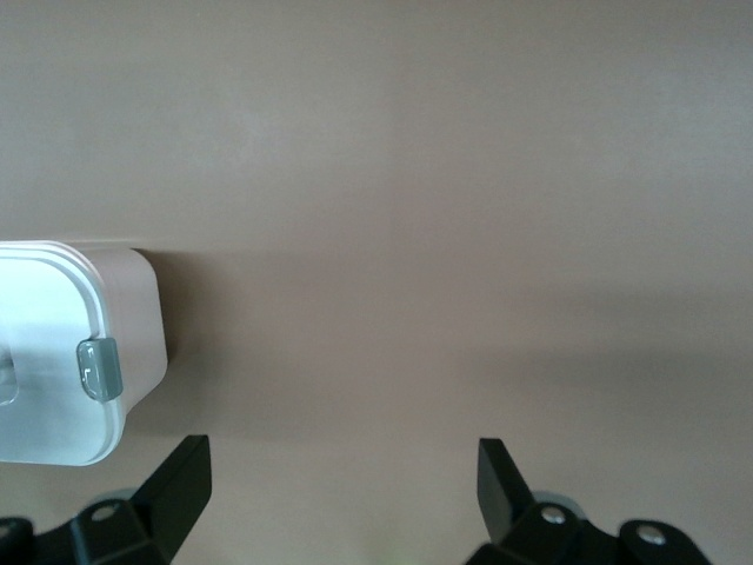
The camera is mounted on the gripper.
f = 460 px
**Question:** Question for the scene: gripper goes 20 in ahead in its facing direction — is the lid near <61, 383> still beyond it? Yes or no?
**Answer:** no

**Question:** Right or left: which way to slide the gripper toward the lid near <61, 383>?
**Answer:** left

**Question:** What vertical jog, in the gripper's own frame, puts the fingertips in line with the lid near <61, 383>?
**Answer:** 3.0 in down

